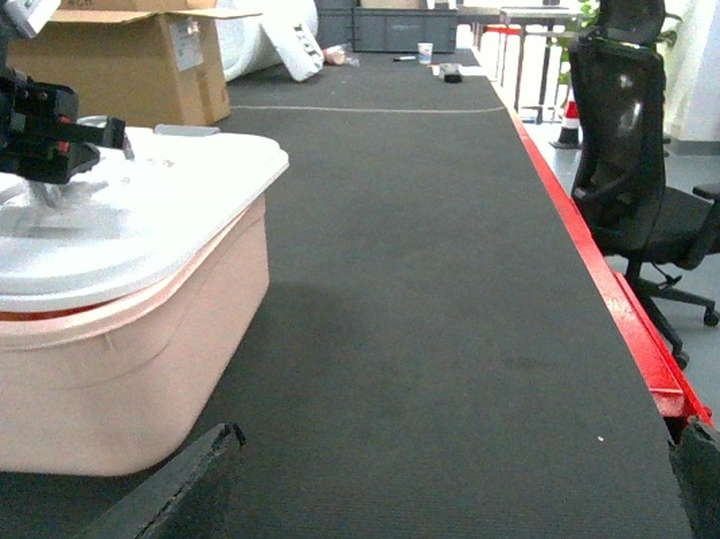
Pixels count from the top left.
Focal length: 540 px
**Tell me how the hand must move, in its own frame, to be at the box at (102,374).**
17.8 centimeters left, 10.5 centimeters down, 16.2 centimeters forward

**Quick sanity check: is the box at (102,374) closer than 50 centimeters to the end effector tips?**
Yes

